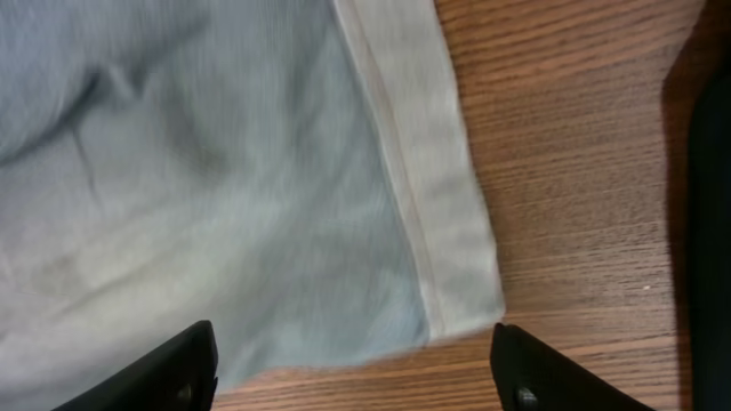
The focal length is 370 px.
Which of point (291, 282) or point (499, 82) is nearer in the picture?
point (499, 82)

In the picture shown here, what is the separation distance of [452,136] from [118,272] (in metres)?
0.178

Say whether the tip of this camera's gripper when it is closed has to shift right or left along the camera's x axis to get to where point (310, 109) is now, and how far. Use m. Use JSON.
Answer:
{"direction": "left", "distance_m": 0.021}

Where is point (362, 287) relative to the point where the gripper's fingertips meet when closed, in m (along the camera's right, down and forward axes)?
(0.000, 0.004, 0.078)

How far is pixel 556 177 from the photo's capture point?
148 millimetres

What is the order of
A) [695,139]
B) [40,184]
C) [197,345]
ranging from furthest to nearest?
1. [40,184]
2. [695,139]
3. [197,345]

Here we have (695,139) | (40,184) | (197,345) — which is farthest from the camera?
(40,184)

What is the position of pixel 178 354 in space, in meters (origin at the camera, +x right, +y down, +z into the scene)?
(-0.037, 0.030, 0.074)

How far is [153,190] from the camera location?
0.172 m

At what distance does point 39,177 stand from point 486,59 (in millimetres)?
211

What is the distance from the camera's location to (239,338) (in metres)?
0.191

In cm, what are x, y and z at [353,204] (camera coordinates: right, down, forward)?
(-0.4, 0.0, 16.2)

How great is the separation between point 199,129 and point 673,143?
0.190m

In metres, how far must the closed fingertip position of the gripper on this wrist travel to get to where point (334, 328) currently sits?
0.091

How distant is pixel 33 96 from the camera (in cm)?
16.6

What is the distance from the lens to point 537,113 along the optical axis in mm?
142

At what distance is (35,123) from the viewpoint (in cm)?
17.0

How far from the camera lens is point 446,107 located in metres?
0.145

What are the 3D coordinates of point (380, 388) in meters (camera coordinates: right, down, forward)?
(0.010, 0.094, 0.188)

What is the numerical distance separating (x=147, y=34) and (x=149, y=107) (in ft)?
0.098

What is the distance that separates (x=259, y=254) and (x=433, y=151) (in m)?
0.093

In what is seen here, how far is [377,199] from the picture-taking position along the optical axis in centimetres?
16.0

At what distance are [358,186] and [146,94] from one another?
0.328 ft

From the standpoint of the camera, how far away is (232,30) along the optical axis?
0.147m

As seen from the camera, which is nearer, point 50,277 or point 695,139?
point 695,139

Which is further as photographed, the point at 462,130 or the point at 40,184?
the point at 40,184

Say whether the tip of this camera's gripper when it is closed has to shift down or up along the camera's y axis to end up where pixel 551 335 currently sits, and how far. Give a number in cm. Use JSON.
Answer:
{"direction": "down", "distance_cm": 2.5}
